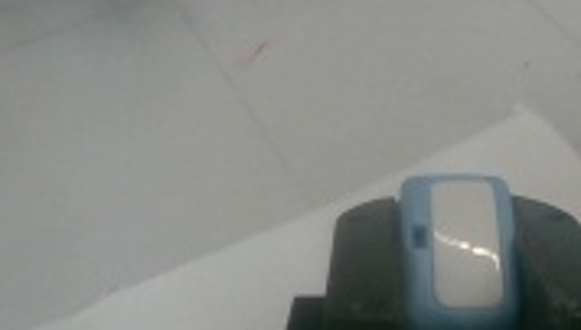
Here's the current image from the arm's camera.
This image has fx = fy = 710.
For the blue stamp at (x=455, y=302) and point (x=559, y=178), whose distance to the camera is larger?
Comparing point (x=559, y=178) and the blue stamp at (x=455, y=302), the more distant object is point (x=559, y=178).
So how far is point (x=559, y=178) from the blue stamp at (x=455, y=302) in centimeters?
As the crow flies, point (x=559, y=178) to the blue stamp at (x=455, y=302) is 9.6 centimeters.
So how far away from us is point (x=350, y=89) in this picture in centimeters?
From where the picture was taken, point (x=350, y=89) is about 19.4 centimeters away.
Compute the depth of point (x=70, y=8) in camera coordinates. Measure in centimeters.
Looking through the camera, point (x=70, y=8) is about 22.9 centimeters away.
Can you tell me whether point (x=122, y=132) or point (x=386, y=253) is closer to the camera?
Measured from the camera, the closer of point (x=122, y=132) and point (x=386, y=253) is point (x=386, y=253).
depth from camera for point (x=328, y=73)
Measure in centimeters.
In camera coordinates, point (x=328, y=73) has a depth of 19.9 centimeters.
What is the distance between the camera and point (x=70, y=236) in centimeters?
From the viewpoint of this photo, point (x=70, y=236) is 17.3 centimeters away.
